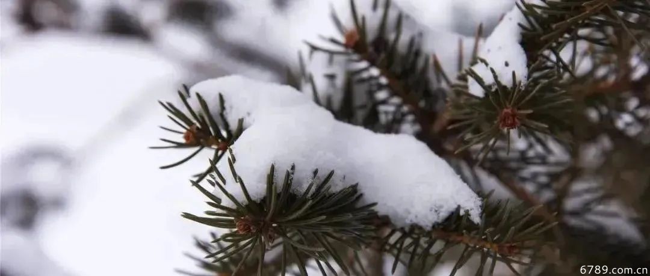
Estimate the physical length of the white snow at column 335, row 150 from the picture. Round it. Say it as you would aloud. eleven centimetres
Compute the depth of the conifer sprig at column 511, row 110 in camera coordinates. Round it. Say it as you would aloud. twenty-one centimetres
